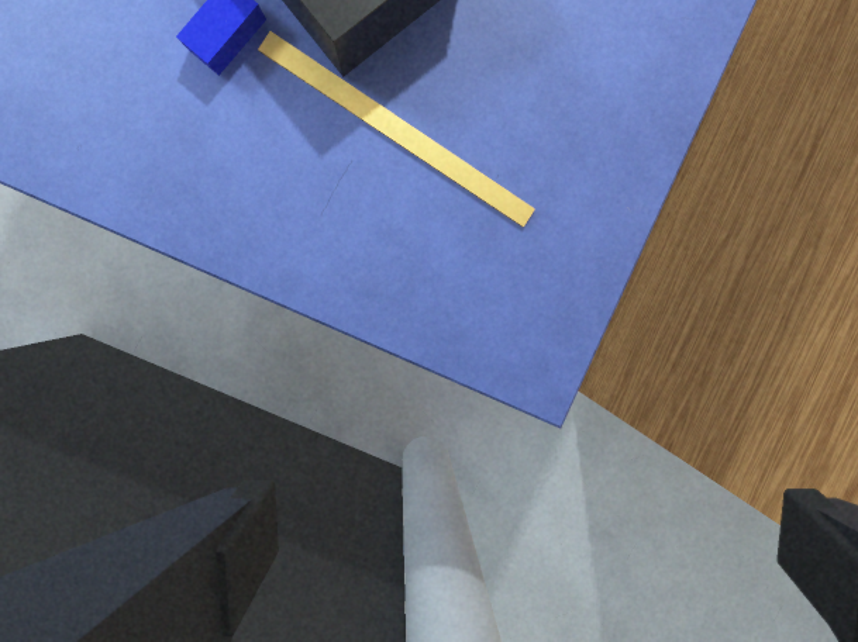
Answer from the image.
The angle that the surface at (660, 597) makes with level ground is 0°.
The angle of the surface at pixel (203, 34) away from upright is 90°.
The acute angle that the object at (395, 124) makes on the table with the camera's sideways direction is 33°.
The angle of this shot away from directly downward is 6°.
